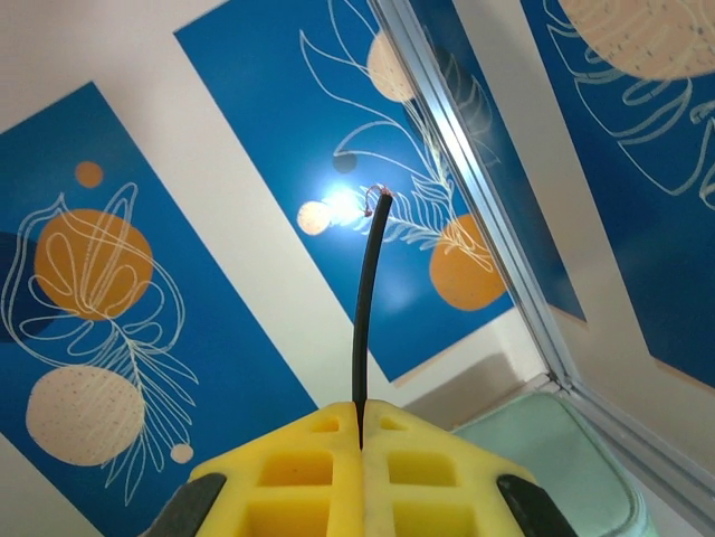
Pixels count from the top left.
[request] hey which is further back, pixel column 664, row 201 or pixel column 425, row 114
[reply] Pixel column 425, row 114
[request] Estimate depth: pixel column 149, row 167.
[reply] About 611 mm
[request] In this picture, how far from the camera is pixel column 118, row 364?
[reply] About 666 mm
[request] What's the camera's distance to pixel column 396, row 53?
[reply] About 625 mm
